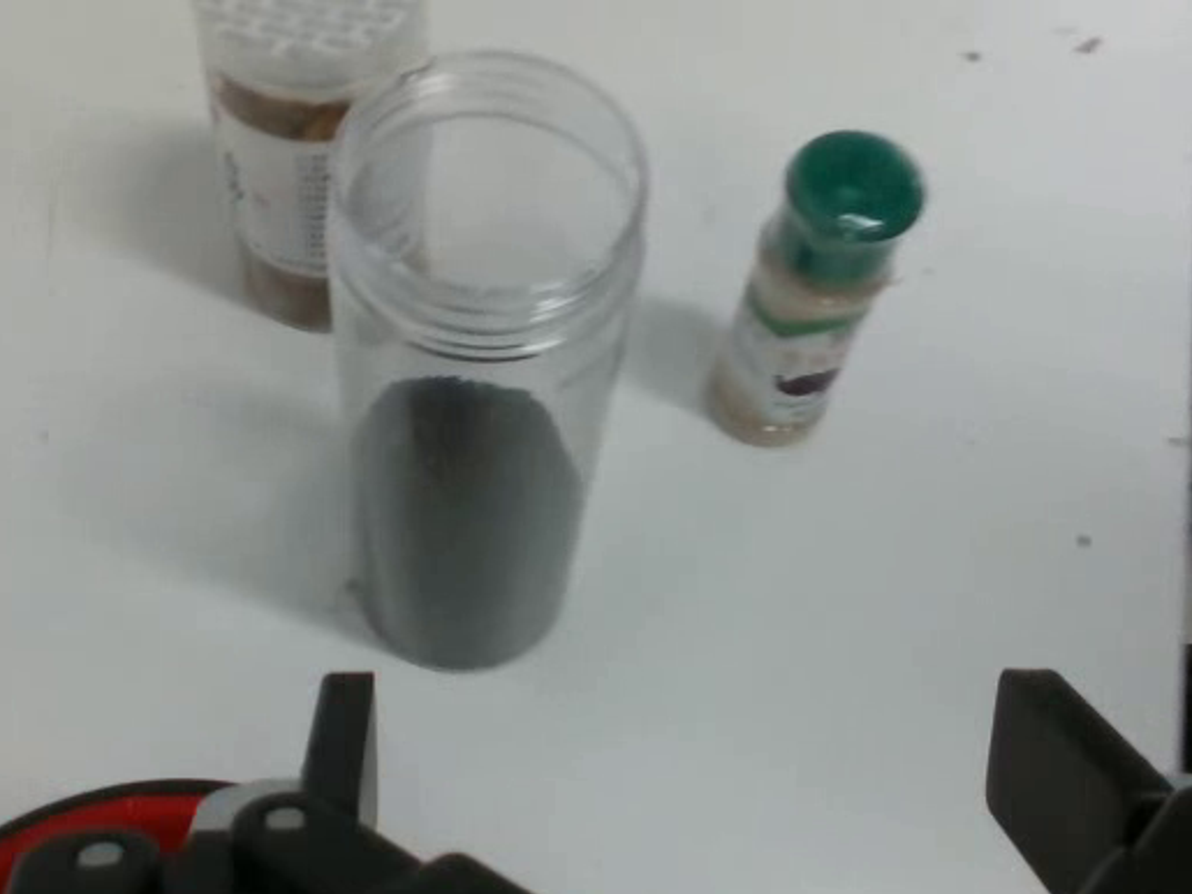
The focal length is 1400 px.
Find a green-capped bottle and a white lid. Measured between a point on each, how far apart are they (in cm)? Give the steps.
Green-capped bottle: pixel (855, 191), depth ≈ 36.9 cm
White lid: pixel (313, 47), depth ≈ 36.5 cm
Gap across the image ≈ 14.6 cm
Depth gap = 36.9 - 36.5 = 0.4 cm
Total distance = √(gap across the image² + depth gap²) = √(14.6² + 0.4²) = 14.6 cm
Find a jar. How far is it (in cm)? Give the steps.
Location: (489, 174)
Edges: (336, 351), (615, 370)
Size in pixels = √((615 - 336)² + (370 - 351)²) = 280 px
Real size ≈ 6.0 cm
Distance from the camera = focal length × real size / size in pixels = 1400 × 6.0 / 280 = 30.0 cm
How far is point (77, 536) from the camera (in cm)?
43.0
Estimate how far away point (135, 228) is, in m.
0.484
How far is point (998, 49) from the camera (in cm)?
53.4
